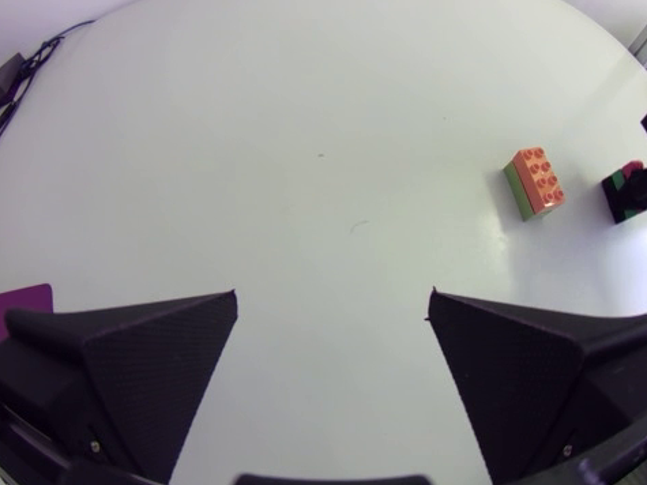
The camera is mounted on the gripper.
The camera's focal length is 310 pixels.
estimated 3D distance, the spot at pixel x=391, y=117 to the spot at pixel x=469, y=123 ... 92 mm
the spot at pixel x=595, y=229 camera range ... 267 mm
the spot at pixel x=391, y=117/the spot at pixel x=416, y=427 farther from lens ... The spot at pixel x=391, y=117
